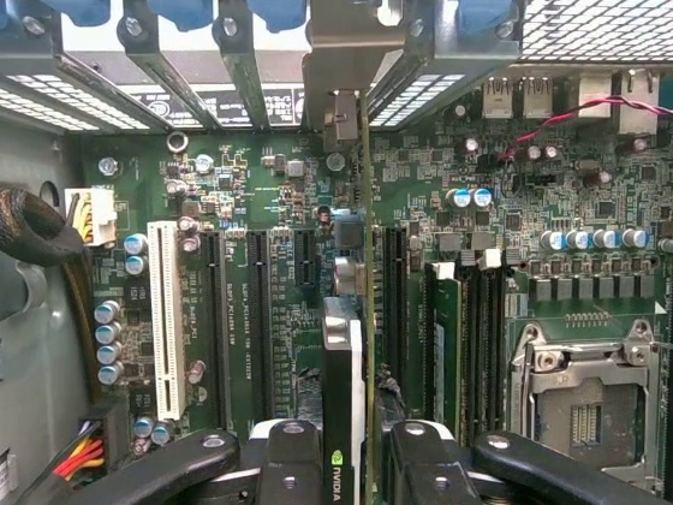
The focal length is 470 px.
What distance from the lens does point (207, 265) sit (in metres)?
0.206

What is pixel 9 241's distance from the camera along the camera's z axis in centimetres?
14.1

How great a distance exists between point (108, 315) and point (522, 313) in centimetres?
18.9

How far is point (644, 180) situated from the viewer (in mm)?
228

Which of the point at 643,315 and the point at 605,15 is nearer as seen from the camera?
the point at 605,15

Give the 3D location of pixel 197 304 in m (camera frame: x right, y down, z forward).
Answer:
(-0.063, 0.024, 0.212)

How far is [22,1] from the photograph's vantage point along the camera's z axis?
94mm

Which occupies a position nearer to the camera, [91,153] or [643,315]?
[91,153]

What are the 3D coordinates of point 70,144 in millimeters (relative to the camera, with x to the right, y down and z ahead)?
(-114, -46, 198)

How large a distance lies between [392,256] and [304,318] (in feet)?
0.161

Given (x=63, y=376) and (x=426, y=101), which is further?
(x=63, y=376)

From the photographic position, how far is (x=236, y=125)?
0.199 meters

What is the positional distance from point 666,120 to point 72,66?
0.819 feet

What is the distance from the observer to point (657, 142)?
0.227 m

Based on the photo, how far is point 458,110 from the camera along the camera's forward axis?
0.206m

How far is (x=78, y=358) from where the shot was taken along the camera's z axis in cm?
20.5

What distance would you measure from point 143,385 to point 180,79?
5.71 inches

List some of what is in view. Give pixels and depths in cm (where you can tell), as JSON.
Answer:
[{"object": "graphics card", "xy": [344, 349]}, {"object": "main board", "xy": [289, 179], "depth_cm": 21.2}]
